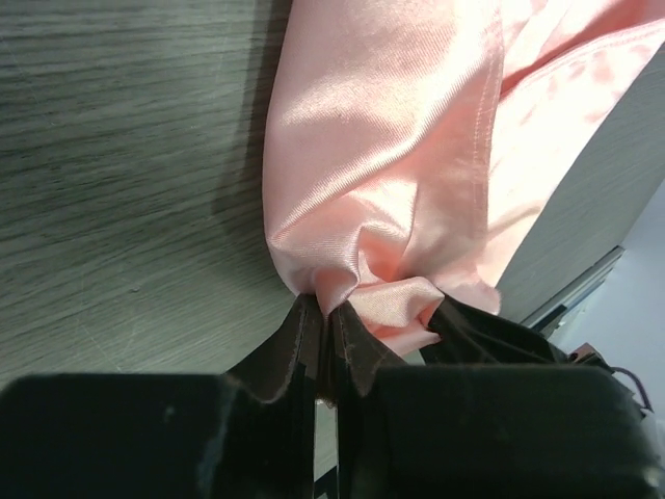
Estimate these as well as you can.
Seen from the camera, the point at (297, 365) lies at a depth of 8 cm.
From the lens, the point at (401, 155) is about 15 cm away.
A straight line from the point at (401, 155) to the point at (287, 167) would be 5 cm long.
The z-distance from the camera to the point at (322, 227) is 14 cm.
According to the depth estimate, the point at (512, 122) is 20 cm from the camera.
